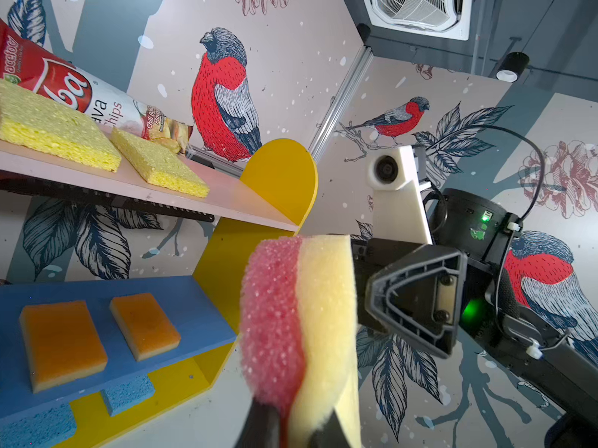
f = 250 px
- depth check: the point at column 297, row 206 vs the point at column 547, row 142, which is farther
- the point at column 547, row 142
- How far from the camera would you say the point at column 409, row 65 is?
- about 77.3 cm
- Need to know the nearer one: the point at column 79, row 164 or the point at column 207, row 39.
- the point at column 79, row 164
